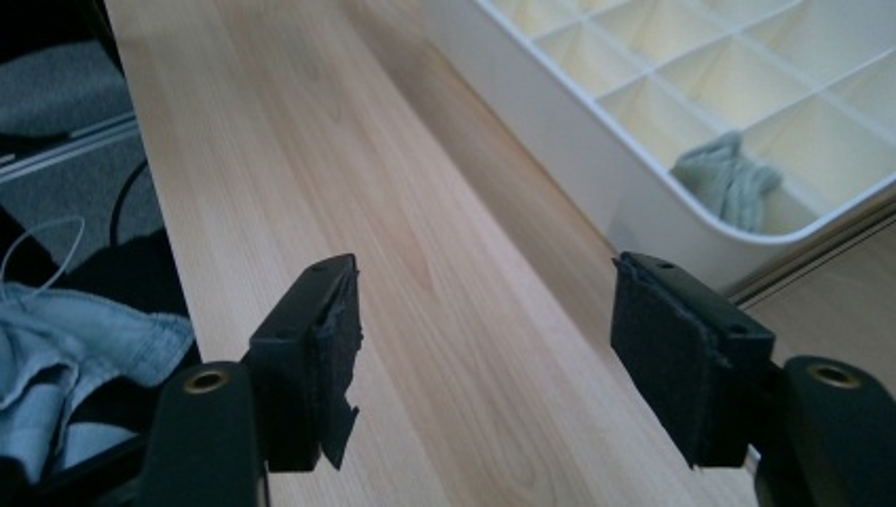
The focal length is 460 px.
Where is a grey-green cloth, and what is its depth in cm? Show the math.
Position in the image: (730, 182)
Endpoints: (700, 148), (764, 212)
Size in the image = √((764 - 700)² + (212 - 148)²) = 91 px
Actual size ≈ 4.0 cm
Distance from the camera = focal length · actual size / size in the image = 460 · 4.0 / 91 = 20.2 cm
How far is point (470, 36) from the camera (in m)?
0.27
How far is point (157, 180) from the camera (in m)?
0.30
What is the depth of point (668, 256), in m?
0.21
